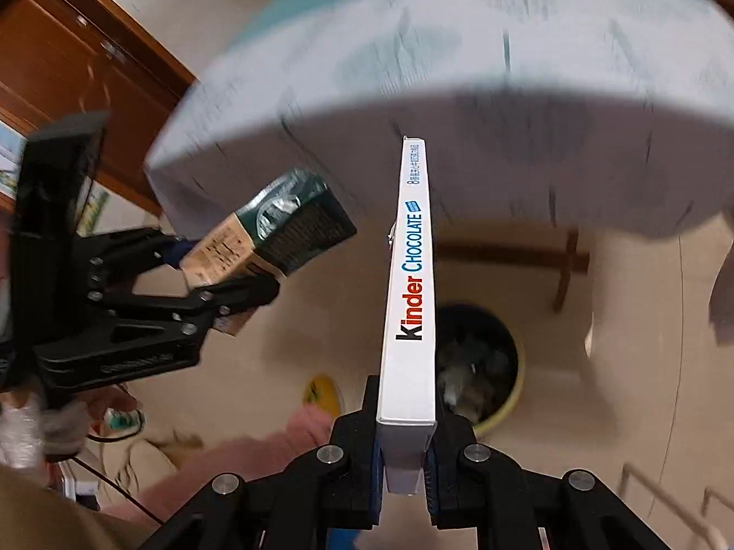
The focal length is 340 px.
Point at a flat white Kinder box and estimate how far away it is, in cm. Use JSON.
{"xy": [409, 291], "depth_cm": 9.5}
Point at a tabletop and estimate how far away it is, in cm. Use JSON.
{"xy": [495, 37], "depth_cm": 16.9}
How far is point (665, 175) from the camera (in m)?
0.166
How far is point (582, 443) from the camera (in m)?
0.606
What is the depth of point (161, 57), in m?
1.318
